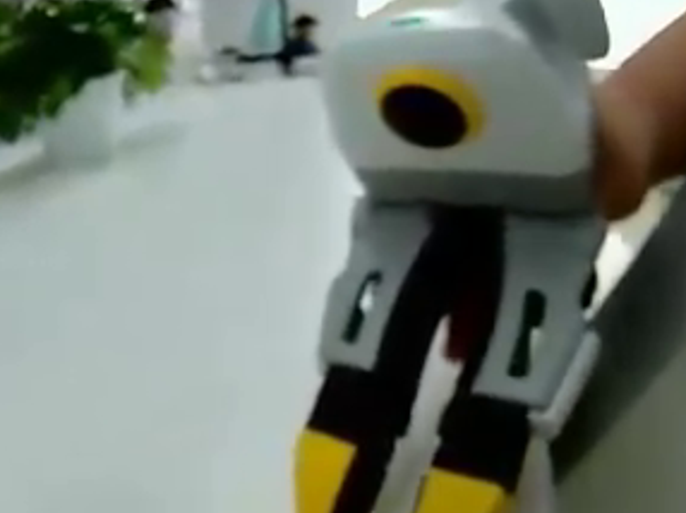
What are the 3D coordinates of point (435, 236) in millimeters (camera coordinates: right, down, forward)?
(29, -7, 163)

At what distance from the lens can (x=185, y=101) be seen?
1273 millimetres

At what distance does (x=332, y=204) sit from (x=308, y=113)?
55.1 cm

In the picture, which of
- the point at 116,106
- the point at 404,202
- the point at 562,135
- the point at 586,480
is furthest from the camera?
the point at 116,106

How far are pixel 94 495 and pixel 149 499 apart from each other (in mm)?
24

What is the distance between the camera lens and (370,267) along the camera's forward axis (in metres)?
0.167

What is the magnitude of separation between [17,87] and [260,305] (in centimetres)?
60.5

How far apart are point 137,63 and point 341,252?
1.726 feet

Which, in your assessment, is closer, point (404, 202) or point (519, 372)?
point (519, 372)

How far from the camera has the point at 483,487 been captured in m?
0.118

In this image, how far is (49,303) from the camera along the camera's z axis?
306 mm

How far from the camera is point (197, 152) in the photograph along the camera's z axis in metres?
0.682

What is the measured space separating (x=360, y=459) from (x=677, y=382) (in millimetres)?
141

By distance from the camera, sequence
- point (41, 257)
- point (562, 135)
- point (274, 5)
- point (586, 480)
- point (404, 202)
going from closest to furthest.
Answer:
point (562, 135), point (404, 202), point (586, 480), point (41, 257), point (274, 5)

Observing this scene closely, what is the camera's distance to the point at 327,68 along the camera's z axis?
0.426ft

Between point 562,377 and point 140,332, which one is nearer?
point 562,377

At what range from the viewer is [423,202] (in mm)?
166

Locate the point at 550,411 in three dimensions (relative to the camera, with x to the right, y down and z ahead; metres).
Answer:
(0.055, 0.038, 0.122)

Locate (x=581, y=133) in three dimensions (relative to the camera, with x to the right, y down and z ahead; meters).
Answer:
(0.061, -0.035, 0.121)

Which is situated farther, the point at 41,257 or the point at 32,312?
the point at 41,257

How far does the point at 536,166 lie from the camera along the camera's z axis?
0.129 metres

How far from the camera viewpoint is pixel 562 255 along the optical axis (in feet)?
0.453

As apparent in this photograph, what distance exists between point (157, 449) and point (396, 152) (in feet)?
0.483
